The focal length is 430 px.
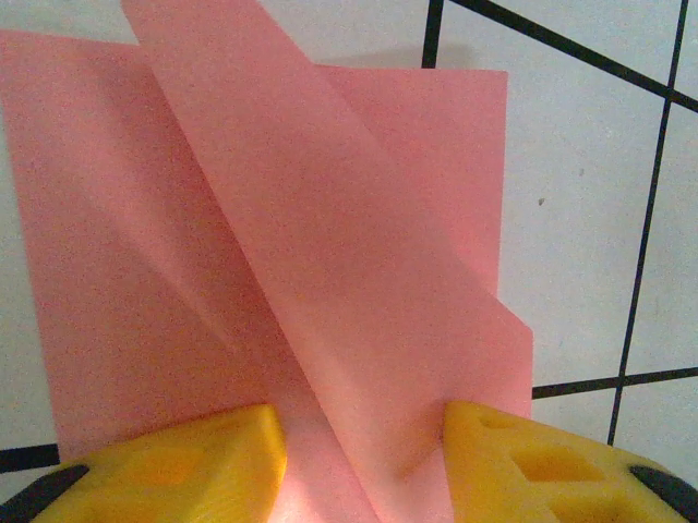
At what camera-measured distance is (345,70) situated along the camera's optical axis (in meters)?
0.088

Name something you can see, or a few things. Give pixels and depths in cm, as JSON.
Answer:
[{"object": "paper plane", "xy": [328, 241], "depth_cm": 8.8}]

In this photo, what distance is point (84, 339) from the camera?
0.240 feet

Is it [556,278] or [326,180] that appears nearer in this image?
[326,180]

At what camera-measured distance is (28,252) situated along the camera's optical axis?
6.8cm

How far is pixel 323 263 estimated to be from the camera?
0.290 feet

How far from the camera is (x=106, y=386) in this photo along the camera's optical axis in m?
0.076

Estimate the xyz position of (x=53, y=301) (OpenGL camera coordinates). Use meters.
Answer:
(-0.048, -0.006, -0.070)

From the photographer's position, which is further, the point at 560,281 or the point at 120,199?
the point at 560,281

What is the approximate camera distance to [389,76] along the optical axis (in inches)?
3.64

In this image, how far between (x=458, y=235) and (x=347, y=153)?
0.122 ft

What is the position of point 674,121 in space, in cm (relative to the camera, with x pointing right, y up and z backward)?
(11.1, 4.8, -14.5)

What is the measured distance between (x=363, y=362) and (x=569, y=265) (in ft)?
0.251

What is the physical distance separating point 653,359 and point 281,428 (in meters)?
0.146

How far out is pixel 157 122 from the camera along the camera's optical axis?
0.074 m

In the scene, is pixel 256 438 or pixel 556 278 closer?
pixel 256 438

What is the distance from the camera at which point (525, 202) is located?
117mm

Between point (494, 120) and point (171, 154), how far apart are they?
0.077 meters
